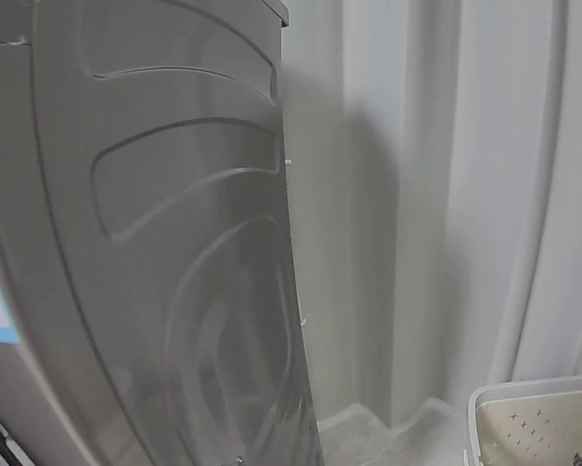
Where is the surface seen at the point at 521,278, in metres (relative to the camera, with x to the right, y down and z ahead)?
(0.429, 0.076, 0.552)

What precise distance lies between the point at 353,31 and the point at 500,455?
76.3cm

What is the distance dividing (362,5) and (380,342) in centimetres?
65.0

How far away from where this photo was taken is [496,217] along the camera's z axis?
0.57 meters

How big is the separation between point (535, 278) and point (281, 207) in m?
0.57

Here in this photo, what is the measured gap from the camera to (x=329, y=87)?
613mm

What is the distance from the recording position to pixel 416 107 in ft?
1.76

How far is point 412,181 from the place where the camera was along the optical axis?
0.57 metres

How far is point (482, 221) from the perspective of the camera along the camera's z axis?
1.954 ft

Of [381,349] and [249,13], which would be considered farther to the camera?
[381,349]

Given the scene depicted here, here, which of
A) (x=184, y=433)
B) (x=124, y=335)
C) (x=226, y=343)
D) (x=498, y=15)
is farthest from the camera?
(x=498, y=15)

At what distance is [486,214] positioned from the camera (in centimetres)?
58.7

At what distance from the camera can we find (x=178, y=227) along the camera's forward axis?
24.3 cm

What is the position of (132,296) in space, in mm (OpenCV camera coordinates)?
(-90, 32, 195)

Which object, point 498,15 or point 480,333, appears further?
point 480,333

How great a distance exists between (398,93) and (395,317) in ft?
1.32

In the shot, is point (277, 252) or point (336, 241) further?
point (336, 241)

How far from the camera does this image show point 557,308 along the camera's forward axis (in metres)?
0.58

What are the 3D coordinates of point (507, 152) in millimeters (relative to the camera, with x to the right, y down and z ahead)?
(368, -157, 530)

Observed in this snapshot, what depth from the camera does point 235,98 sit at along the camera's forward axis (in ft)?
1.07

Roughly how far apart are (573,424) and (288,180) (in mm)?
621

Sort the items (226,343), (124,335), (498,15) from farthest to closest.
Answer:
(498,15), (226,343), (124,335)

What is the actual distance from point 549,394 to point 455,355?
35.8 centimetres
